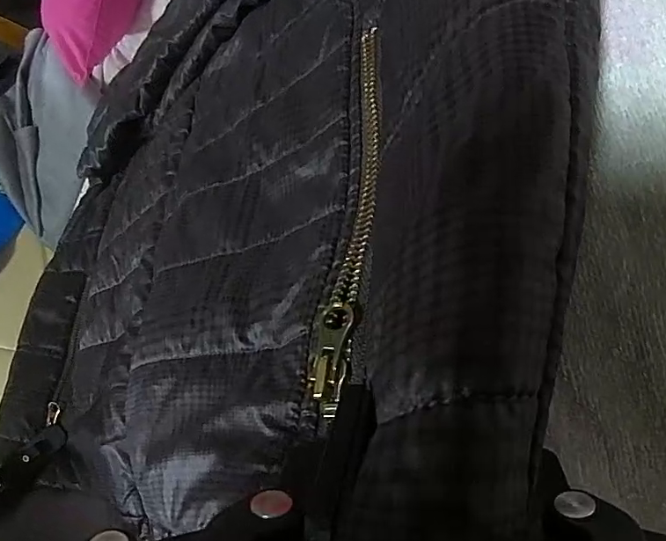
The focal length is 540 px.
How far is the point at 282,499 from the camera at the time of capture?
85 mm

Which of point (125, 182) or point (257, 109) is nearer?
point (257, 109)

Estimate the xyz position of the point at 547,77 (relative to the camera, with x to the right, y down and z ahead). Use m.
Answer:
(0.043, -0.039, 0.098)

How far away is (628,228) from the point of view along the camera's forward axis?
11.2cm

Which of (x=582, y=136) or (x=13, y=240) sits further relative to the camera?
(x=13, y=240)

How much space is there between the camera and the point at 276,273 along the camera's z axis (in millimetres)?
178

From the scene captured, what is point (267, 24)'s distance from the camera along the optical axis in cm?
26.2

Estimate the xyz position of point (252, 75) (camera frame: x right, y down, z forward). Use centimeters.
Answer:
(-4.1, -9.4, 25.0)

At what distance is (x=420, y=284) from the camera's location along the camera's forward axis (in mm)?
94

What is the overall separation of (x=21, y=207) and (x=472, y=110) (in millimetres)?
948

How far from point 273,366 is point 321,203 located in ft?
0.178

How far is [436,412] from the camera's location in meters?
0.081

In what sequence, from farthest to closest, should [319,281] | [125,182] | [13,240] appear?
[13,240] → [125,182] → [319,281]

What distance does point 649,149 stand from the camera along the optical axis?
11.0 centimetres

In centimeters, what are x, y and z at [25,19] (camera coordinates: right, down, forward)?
(-78.1, -59.5, 106.5)

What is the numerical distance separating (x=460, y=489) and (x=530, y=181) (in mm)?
55

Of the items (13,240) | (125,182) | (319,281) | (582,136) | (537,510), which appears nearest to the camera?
(537,510)

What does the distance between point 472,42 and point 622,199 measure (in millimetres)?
51

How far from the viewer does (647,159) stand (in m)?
0.110

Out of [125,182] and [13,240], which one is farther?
[13,240]

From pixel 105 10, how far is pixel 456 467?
0.743 meters

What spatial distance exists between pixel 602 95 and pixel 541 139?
0.044 m

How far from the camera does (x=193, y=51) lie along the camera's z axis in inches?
13.88
